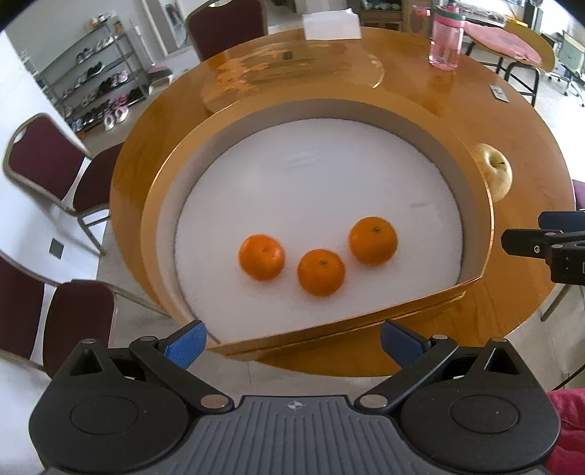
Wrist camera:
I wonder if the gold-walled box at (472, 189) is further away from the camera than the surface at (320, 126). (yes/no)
No
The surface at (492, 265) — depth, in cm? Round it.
26 centimeters
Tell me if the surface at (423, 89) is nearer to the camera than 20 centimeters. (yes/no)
No
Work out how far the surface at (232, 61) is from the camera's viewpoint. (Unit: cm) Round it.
49 centimeters
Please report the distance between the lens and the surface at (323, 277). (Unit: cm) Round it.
23 centimeters
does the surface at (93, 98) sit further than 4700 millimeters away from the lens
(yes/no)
No
